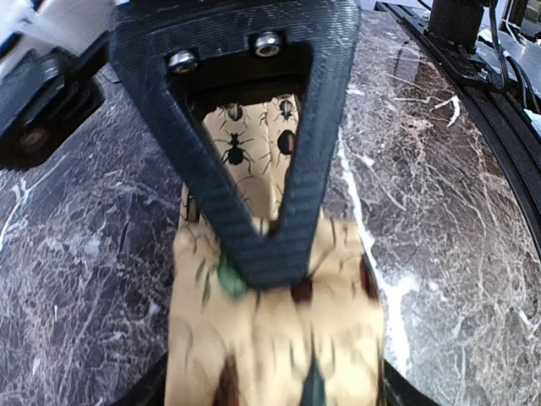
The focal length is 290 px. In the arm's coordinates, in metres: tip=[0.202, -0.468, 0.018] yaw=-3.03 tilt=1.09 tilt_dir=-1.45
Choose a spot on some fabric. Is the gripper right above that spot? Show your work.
Fabric: at (245, 346)
Spot straight below the gripper: (270, 358)
Error right in the picture ≈ -0.004 m
Error up in the picture ≈ -0.004 m
Picture right, in the arm's axes = (cos(yaw), sin(yaw)) = (cos(-3.03), sin(-3.03)) = (-0.994, -0.111)
Picture up, in the arm's axes = (-sin(yaw), cos(yaw)) = (0.111, -0.994)
Move = error right · picture right + error up · picture up = -0.004 · (-0.994, -0.111) + (-0.004) · (0.111, -0.994) = (0.004, 0.004) m
Goal = tip + move = (0.202, -0.468) + (0.004, 0.004) = (0.206, -0.464) m
Distance to move = √(0.004² + 0.004²) = 0.006 m
Lined up (within 0.02 m)? 0.006 < 0.02, so yes
